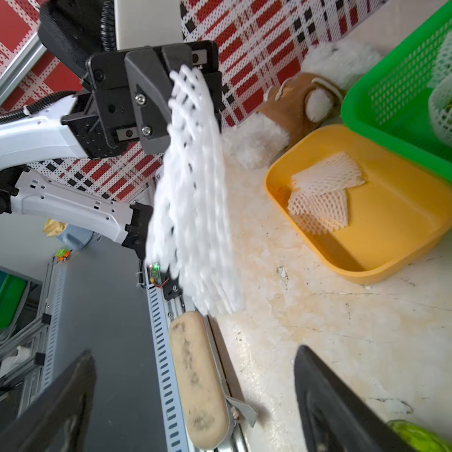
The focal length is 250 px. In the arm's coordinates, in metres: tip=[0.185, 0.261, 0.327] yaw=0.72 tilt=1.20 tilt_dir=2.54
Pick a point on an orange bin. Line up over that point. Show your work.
Orange bin: pixel (403, 208)
Where the gripper would land: (333, 414)
Gap right in the image ≈ 0.167 m
Gap up in the image ≈ 0.224 m
Image right, in the arm's axes = (cos(yaw), sin(yaw)) = (cos(0.72), sin(0.72)) = (0.752, 0.659)
Image up, in the arm's axes = (-sin(yaw), cos(yaw)) = (-0.659, 0.752)
Move = gap right * image right + gap up * image up = 0.167 * (0.752, 0.659) + 0.224 * (-0.659, 0.752) = (-0.022, 0.279) m
Target = tip + move = (0.185, 0.261) + (-0.022, 0.279) = (0.163, 0.540) m
Length of the move = sqrt((-0.022)^2 + 0.279^2) = 0.280 m
Lined up already (within 0.02 m)? 0.280 >= 0.02, so no
